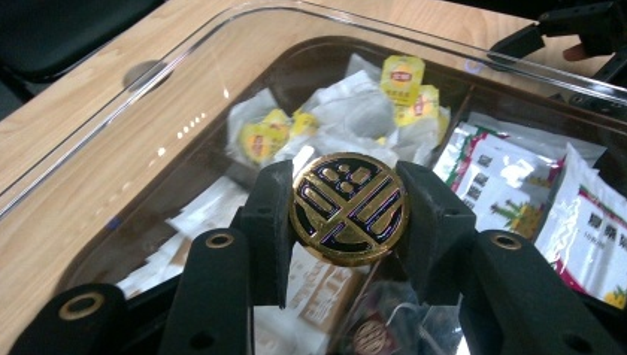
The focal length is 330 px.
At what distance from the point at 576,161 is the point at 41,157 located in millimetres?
398

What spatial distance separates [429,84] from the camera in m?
0.225

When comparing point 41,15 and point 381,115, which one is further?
point 41,15

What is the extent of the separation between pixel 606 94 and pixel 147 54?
0.403 metres

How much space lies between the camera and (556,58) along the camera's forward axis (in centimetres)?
30.0

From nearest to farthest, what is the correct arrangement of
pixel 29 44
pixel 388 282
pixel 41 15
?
1. pixel 388 282
2. pixel 29 44
3. pixel 41 15

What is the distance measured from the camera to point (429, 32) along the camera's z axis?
1.108 feet

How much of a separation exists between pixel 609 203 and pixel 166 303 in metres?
0.211

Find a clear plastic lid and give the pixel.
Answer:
(148, 133)

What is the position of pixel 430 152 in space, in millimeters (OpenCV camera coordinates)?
(71, -15, 195)

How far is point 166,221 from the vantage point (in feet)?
0.646

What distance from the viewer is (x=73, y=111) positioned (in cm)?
31.2

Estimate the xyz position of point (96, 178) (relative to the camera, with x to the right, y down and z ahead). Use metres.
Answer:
(-0.179, 0.001, 0.265)

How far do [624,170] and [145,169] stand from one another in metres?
0.329

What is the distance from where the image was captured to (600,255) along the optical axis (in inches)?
5.97

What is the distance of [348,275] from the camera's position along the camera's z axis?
179mm

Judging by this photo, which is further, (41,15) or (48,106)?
(41,15)

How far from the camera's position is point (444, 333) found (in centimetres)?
14.3
